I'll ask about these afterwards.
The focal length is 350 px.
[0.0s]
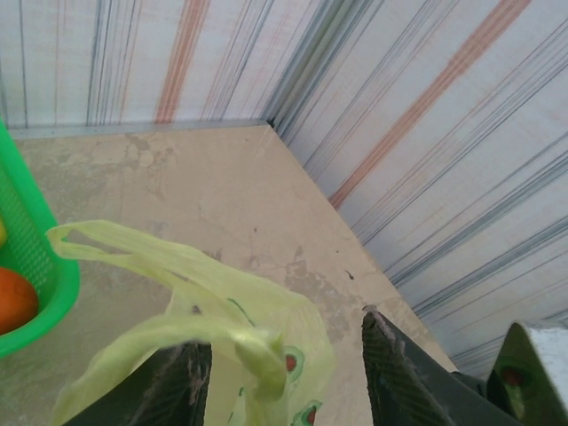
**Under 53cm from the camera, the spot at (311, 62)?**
no

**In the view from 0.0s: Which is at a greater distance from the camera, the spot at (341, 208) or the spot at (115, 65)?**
the spot at (341, 208)

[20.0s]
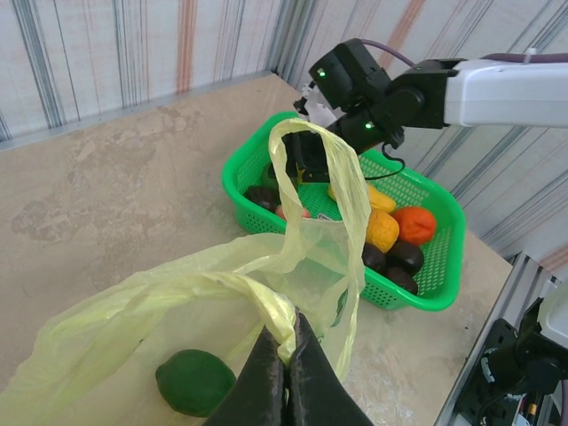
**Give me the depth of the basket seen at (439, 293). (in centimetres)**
47.7cm

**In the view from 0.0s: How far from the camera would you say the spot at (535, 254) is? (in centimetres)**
55.8cm

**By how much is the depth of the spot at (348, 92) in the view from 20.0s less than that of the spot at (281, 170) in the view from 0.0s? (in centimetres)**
32.7cm

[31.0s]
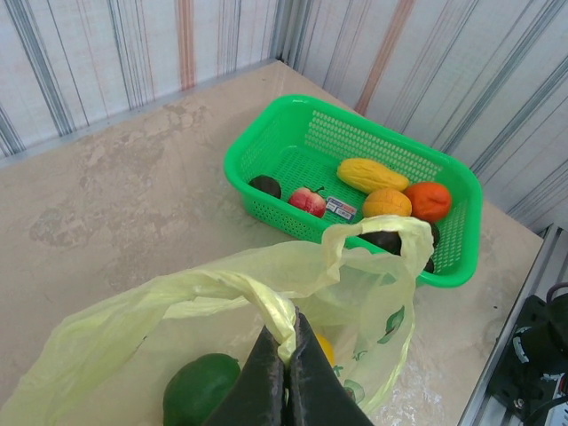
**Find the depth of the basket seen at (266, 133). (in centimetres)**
57.0cm

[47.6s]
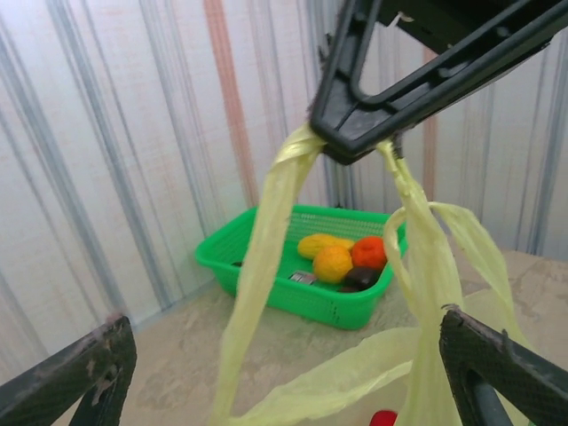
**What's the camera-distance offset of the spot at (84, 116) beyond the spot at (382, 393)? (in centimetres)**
11.4cm

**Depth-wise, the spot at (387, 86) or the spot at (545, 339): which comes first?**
the spot at (545, 339)

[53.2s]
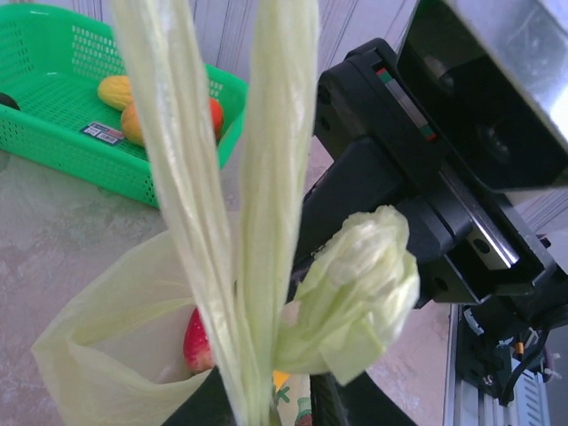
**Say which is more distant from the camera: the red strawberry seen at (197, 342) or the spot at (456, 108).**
the red strawberry seen at (197, 342)

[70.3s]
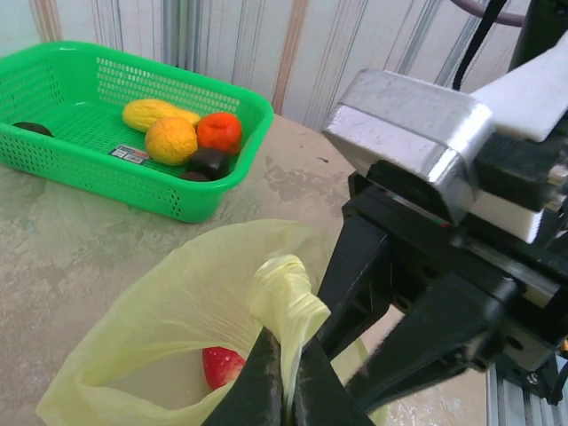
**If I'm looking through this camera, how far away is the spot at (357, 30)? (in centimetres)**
64.0cm

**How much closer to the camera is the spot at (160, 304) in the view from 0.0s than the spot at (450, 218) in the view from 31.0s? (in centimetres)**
12.9cm

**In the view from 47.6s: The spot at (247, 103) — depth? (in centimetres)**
75.5cm

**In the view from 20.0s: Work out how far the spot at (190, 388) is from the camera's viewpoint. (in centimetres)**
34.7cm

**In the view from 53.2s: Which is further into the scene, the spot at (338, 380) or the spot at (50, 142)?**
the spot at (50, 142)

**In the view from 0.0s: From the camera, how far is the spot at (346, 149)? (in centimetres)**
76.7cm

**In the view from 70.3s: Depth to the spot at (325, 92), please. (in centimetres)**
72.9cm

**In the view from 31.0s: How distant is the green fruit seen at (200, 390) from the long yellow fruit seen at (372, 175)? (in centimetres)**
42.2cm

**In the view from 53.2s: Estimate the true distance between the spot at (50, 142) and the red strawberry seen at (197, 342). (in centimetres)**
27.2cm

